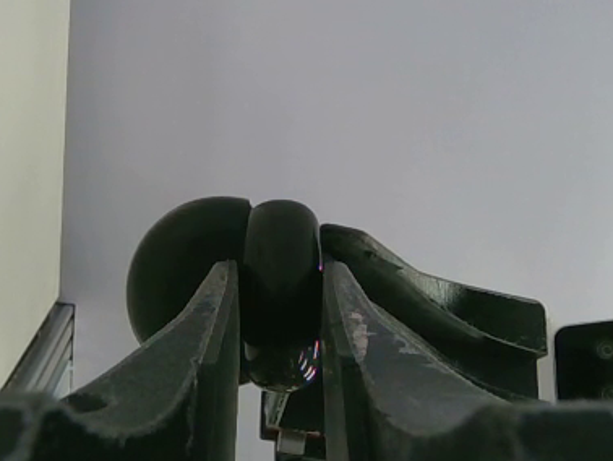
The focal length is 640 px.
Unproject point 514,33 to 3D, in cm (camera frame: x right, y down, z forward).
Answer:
(24.7, -23.4, 74.1)

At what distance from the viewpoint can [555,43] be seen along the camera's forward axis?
750 millimetres

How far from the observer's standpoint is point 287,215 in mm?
151

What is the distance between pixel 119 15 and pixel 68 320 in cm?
37.2

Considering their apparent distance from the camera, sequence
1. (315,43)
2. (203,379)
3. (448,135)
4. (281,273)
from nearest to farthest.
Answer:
(203,379)
(281,273)
(315,43)
(448,135)

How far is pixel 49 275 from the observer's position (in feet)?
2.274

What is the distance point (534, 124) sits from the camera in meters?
0.782

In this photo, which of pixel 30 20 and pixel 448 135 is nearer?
pixel 30 20

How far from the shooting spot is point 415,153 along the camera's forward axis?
778mm

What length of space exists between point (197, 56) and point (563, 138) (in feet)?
1.516

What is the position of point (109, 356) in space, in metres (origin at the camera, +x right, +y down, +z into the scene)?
(-0.258, 0.164, 0.831)

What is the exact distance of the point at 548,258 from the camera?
84.6cm

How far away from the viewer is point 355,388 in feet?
0.268

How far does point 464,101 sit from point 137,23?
1.298 feet

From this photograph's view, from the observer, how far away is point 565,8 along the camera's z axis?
2.421 ft

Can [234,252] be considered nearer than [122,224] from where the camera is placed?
Yes

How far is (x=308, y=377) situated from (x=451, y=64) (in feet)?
2.156

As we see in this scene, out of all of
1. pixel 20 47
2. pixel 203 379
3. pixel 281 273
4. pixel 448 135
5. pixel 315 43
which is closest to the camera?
pixel 203 379

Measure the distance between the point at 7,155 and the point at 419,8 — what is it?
18.73 inches

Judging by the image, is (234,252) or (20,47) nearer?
(234,252)

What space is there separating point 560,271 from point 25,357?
2.181 feet

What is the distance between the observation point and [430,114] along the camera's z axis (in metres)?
0.764

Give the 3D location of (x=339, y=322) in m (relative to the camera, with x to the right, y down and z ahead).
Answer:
(0.005, 0.015, 0.107)
